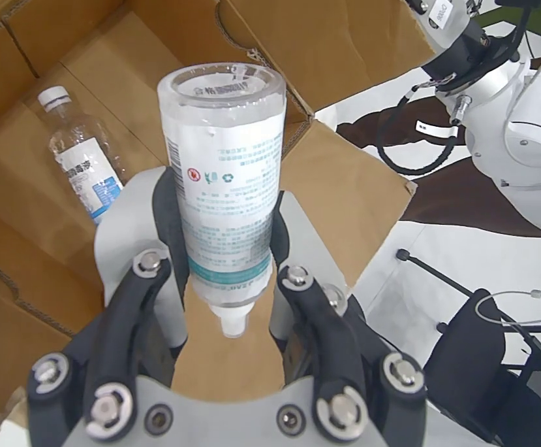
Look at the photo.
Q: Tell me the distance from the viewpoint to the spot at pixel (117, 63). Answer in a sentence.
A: I'd estimate 13.7 in.
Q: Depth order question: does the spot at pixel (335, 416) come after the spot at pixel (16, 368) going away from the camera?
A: no
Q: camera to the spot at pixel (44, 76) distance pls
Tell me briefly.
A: 12.2 in, roughly.
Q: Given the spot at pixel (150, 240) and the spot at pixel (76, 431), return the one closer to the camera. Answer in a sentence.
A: The spot at pixel (76, 431) sits closer.
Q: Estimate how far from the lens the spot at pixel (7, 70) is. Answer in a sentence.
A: The camera is 9.1 in from the spot at pixel (7, 70).
